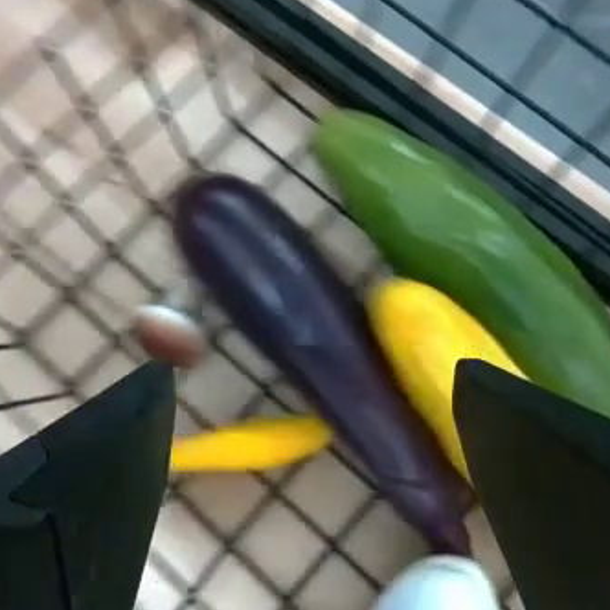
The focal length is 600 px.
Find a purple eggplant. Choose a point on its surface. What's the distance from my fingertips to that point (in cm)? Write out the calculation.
Where the fingertips would meet: at (331, 391), depth ~ 10.9 cm
Purple eggplant: at (304, 338), depth ~ 20.4 cm
Ahead = object depth - fingertip depth = 20.4 - 10.9 = 9.5 cm
Right of the fingertips ~ 0.0 cm
Down from the fingertips ~ -0.2 cm
Straight-line distance = sqrt(ahead**2 + right**2 + down**2) = sqrt(9.5**2 + 0.0**2 + (-0.2)**2) = 9.5 cm
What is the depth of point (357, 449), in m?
0.204
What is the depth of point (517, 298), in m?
0.200
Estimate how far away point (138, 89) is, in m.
0.268
